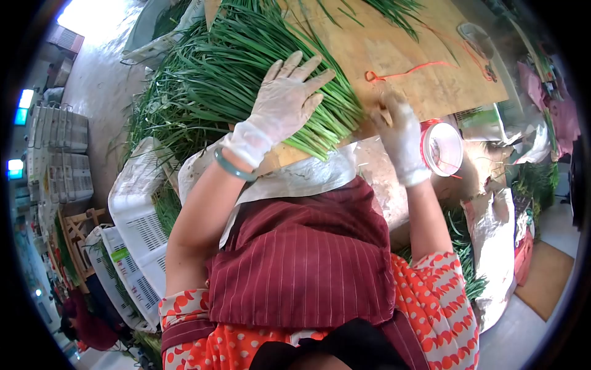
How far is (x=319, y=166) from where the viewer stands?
1.223 ft

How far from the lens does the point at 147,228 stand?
2.175 ft

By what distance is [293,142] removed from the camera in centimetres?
31.5

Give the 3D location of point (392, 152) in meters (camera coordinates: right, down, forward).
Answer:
(0.138, -0.046, 0.249)

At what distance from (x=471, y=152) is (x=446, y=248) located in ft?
3.21

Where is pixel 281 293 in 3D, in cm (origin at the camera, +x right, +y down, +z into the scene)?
(-1.5, 10.2, 15.6)

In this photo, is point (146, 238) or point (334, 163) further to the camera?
point (146, 238)

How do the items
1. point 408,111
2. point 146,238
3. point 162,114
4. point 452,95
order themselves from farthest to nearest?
1. point 146,238
2. point 162,114
3. point 452,95
4. point 408,111

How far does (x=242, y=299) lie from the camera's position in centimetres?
14.7

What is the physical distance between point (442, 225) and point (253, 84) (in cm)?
39.7

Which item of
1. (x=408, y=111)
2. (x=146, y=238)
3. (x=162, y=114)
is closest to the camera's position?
(x=408, y=111)

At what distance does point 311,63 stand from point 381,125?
0.449ft

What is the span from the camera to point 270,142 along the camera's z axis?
236 millimetres

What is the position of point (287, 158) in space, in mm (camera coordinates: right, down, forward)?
(-17, -44, 331)

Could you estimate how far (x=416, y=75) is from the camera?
1.007 ft

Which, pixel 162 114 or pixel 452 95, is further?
pixel 162 114

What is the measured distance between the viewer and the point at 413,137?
0.740ft

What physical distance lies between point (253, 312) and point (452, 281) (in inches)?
9.72

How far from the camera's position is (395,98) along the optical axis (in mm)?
232

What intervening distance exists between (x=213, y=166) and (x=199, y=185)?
3.0cm

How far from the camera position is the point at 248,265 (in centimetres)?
17.9

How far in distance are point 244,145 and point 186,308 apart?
20.1 cm
